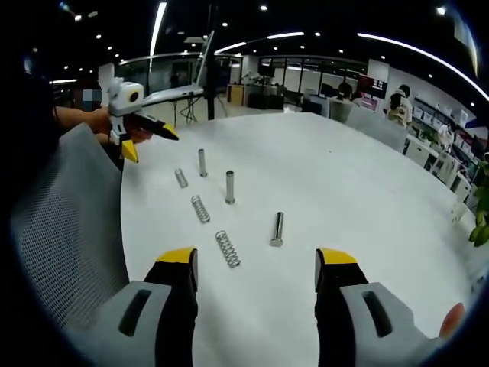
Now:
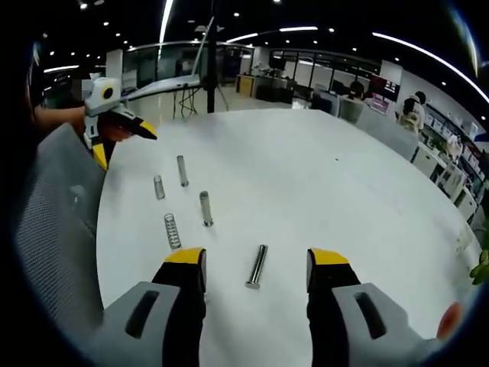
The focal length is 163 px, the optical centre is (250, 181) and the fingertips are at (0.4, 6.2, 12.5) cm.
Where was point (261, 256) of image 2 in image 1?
[280, 220]
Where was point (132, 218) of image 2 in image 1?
[159, 204]
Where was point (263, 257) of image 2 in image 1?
[282, 220]
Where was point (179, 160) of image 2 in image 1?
[200, 153]
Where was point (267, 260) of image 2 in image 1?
[284, 225]
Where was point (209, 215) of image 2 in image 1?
[232, 194]
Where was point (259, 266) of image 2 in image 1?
[280, 226]
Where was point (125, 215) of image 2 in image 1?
[152, 202]
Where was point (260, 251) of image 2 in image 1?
[278, 216]
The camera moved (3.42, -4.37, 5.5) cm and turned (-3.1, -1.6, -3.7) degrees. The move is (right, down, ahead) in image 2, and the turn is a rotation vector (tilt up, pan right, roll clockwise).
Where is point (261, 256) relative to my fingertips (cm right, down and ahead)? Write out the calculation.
In image 1: (280, 220)
Lens distortion: too large to triangulate
Depth by eye ≈ 18.6 cm
Right of the camera ≈ 1.3 cm
Down from the camera ≈ 9.3 cm
From the fingertips = (right, down, depth) - fingertips = (1.3, 9.3, 18.6) - (0.4, 6.2, 12.5) = (0.9, 3.1, 6.1) cm
If I closed now, would that point be between the fingertips? no
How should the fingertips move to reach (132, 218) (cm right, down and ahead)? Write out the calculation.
In image 1: (159, 204)
Lens distortion: too large to triangulate
Depth by eye ≈ 20.8 cm
Right of the camera ≈ -19.2 cm
Down from the camera ≈ 5.9 cm
From the fingertips = (right, down, depth) - fingertips = (-19.2, 5.9, 20.8) - (0.4, 6.2, 12.5) = (-19.6, -0.3, 8.3) cm
If I closed now, would that point be between the fingertips? no
